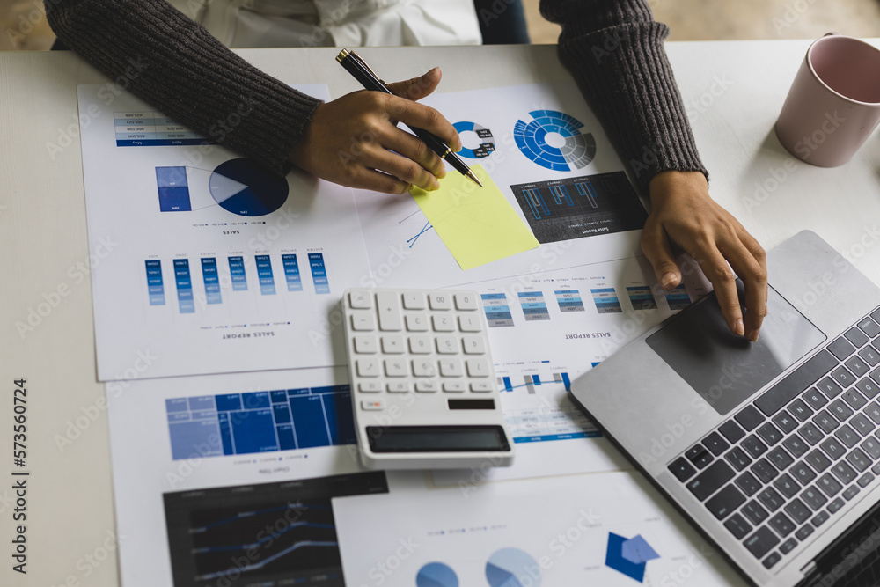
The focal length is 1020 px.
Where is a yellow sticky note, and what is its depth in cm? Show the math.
Location: (474, 219)
Edges: (413, 187), (527, 250)
Size in pixels = √((527 − 413)² + (250 − 187)²) = 130 px
Actual size ≈ 9.9 cm
Depth = focal length × actual size ÷ size in pixels = 1020 × 9.9 ÷ 130 = 77.7 cm
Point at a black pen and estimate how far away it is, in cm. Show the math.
Location: (422, 134)
Edges: (340, 51), (480, 187)
Size in pixels = √((480 − 340)² + (187 − 51)²) = 195 px
Actual size ≈ 14.8 cm
Depth = focal length × actual size ÷ size in pixels = 1020 × 14.8 ÷ 195 = 77.4 cm
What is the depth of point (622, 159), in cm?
84.4
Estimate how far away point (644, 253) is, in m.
0.79
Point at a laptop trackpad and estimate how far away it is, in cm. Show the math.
Location: (733, 353)
Edges: (661, 356), (825, 339)
Size in pixels = √((825 − 661)² + (356 − 339)²) = 165 px
Actual size ≈ 11.9 cm
Depth = focal length × actual size ÷ size in pixels = 1020 × 11.9 ÷ 165 = 73.6 cm
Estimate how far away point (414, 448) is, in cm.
64.3
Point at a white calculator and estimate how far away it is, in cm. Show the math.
Location: (423, 380)
Edges: (386, 290), (458, 466)
Size in pixels = √((458 − 386)² + (466 − 290)²) = 190 px
Actual size ≈ 12.6 cm
Depth = focal length × actual size ÷ size in pixels = 1020 × 12.6 ÷ 190 = 67.6 cm
